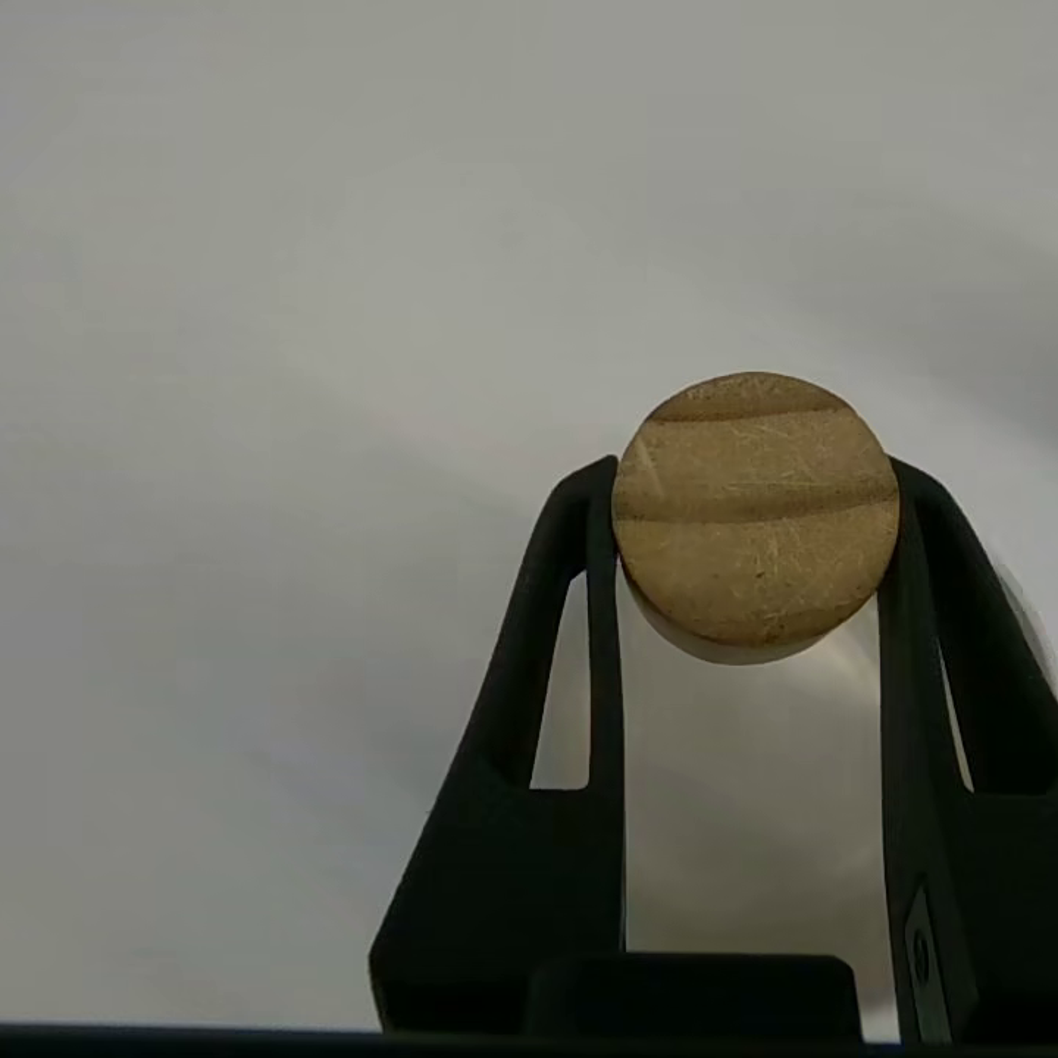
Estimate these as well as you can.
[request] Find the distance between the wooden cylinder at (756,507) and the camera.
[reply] Approx. 12.2 centimeters.
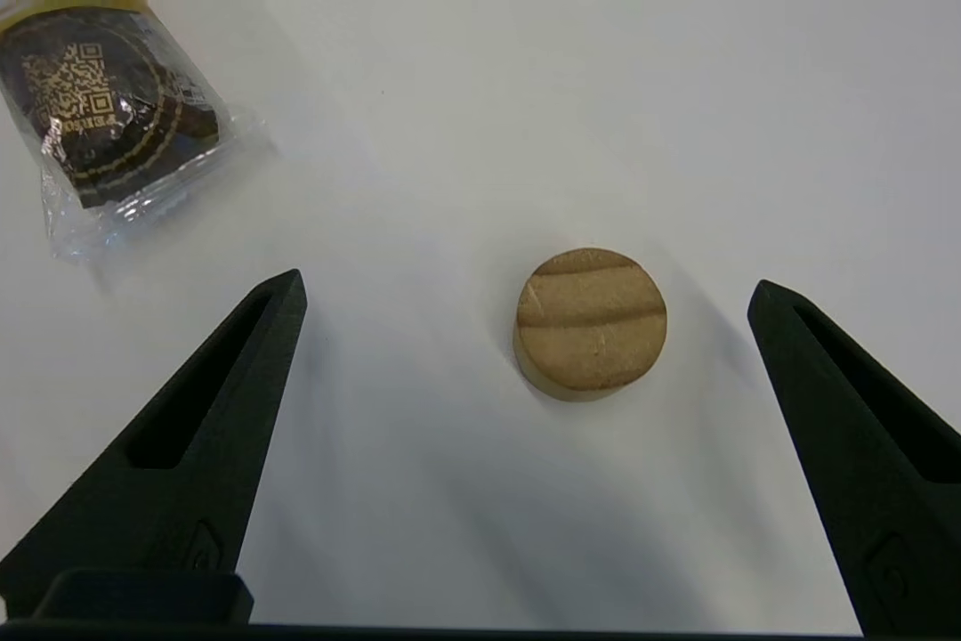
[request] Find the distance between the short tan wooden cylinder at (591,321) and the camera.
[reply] Approx. 12.5 centimeters.
